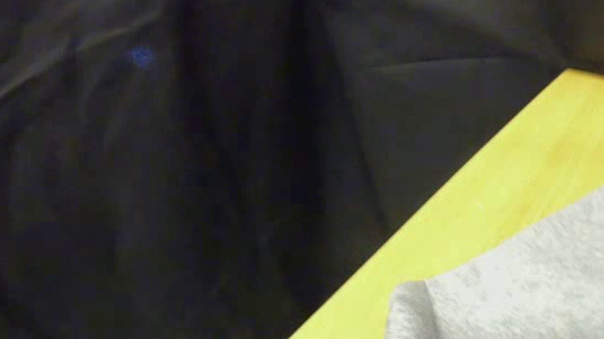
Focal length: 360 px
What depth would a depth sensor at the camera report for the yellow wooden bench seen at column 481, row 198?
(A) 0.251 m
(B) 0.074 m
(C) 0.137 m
A
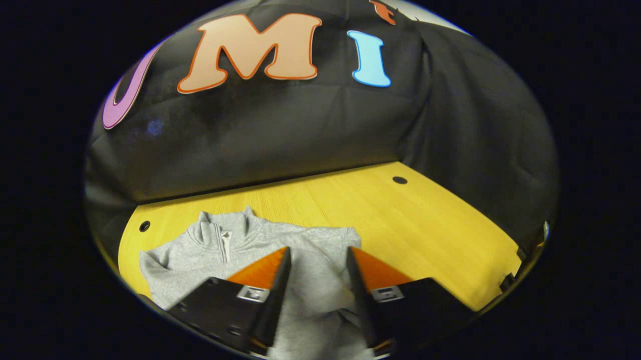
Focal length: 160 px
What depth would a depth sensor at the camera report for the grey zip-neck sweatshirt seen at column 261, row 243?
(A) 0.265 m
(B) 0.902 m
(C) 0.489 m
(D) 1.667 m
A
